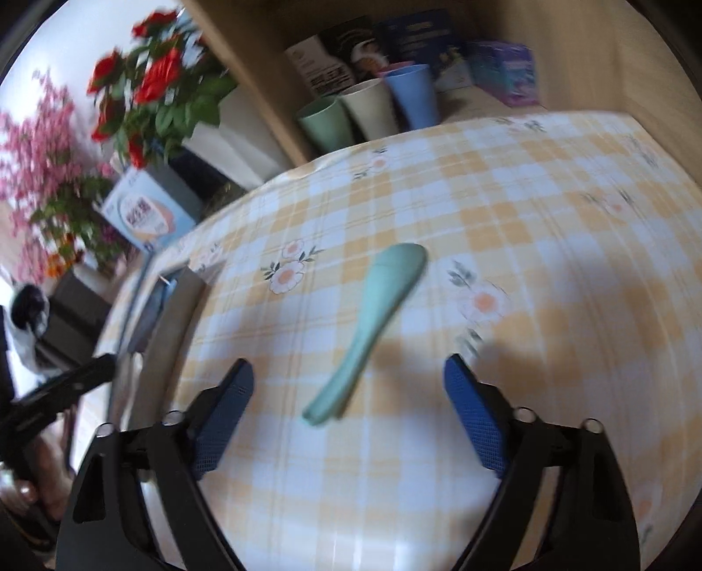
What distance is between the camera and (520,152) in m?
0.214

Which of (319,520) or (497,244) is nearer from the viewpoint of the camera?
(319,520)

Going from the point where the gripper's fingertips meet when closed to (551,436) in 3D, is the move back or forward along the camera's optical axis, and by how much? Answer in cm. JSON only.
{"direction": "back", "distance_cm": 7.7}

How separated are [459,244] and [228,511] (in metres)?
0.263

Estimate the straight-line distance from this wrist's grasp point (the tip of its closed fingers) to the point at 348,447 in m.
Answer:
0.054

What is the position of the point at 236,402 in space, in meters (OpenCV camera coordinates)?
(-0.041, 0.041, 0.088)

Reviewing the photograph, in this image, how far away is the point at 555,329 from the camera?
0.121 m

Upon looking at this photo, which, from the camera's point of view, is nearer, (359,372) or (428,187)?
(359,372)

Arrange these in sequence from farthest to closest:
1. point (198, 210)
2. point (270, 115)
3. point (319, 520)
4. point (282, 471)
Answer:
point (198, 210) → point (270, 115) → point (282, 471) → point (319, 520)

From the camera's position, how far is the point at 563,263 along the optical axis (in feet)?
0.453

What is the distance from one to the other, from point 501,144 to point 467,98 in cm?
26.7

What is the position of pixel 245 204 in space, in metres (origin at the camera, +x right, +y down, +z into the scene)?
(-0.162, -0.140, 0.398)

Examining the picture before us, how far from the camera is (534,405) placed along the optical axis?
10.5 centimetres

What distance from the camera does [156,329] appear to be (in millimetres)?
243

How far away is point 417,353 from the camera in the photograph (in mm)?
153

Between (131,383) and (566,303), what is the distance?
17.50 inches

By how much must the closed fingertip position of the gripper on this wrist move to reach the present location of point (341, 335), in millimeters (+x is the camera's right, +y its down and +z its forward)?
(-5, -6, 58)

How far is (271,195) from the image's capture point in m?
0.363

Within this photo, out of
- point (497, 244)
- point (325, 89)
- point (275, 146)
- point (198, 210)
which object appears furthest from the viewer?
point (198, 210)

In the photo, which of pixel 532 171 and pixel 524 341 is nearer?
pixel 524 341

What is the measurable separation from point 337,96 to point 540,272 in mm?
354

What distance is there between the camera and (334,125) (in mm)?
335

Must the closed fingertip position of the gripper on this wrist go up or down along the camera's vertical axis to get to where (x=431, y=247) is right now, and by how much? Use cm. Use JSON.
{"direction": "up", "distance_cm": 6.9}

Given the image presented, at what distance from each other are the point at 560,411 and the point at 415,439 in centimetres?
8.0

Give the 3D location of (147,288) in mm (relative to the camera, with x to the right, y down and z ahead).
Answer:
(-413, -6, 453)

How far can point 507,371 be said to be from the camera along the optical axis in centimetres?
12.3

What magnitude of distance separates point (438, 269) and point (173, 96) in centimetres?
37.6
